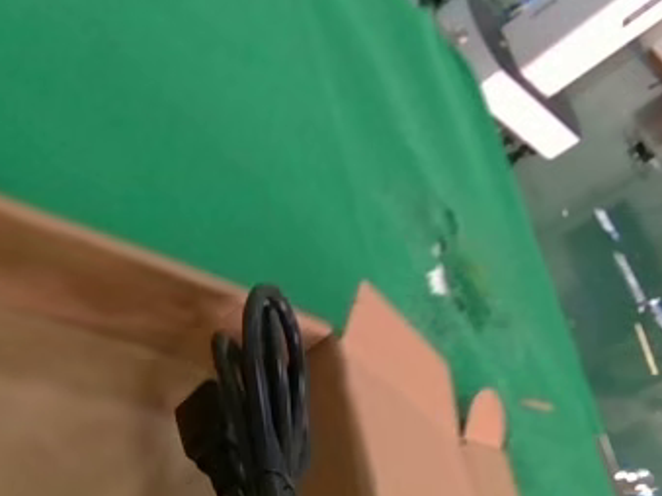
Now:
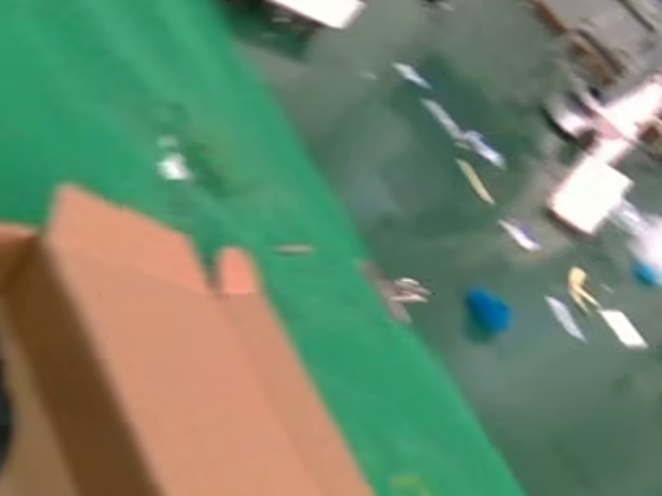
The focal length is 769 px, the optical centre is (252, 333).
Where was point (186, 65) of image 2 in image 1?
[462, 171]
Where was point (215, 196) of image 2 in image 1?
[472, 323]
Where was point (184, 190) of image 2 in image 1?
[445, 308]
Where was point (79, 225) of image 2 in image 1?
[366, 333]
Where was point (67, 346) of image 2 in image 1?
[333, 473]
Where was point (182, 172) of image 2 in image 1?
[443, 287]
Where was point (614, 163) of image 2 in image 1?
out of view
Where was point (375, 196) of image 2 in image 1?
hidden
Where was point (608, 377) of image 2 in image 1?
out of view
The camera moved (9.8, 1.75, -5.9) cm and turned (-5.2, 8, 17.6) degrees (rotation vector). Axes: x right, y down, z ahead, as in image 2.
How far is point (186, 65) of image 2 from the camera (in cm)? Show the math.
Same point in image 1: (462, 171)
Lens distortion: small
With the camera's turn undone = (462, 171) rotated by (5.2, -8, -17.6) degrees = (287, 62)
Parallax in x = 287 - 186 = 101 px
Pixels from centre = 287 - 252 = 35 px
Depth = (focal length × move right - pixels from centre × move ahead) / parallax = (769 × 9.8 - 35 × (-5.9)) / 101 = (7536.2 - (-206.5)) / 101 = 7742.7 / 101 = 76.7 cm
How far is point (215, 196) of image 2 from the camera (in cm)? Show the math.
Same point in image 1: (472, 323)
Lens distortion: small
With the camera's turn undone = (472, 323) rotated by (5.2, -8, -17.6) degrees = (339, 206)
Parallax in x = 339 - 215 = 124 px
Pixels from centre = 339 - 252 = 87 px
Depth = (focal length × move right - pixels from centre × move ahead) / parallax = (769 × 9.8 - 87 × (-5.9)) / 124 = (7536.2 - (-513.3)) / 124 = 8049.5 / 124 = 64.9 cm
